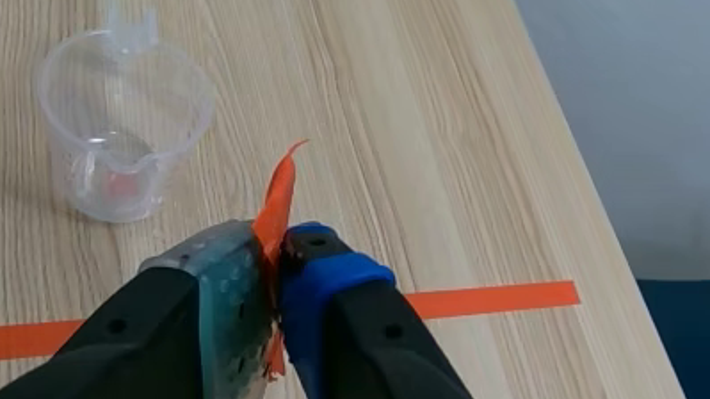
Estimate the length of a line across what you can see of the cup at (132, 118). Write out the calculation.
Actual size ~ 9.5 cm
Edge pixels: (51, 143), (215, 94)
Apparent size = sqrt((215 - 51)**2 + (143 - 94)**2) = 171 px
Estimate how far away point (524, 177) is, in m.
0.585
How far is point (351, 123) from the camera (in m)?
0.548
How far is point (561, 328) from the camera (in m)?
0.522
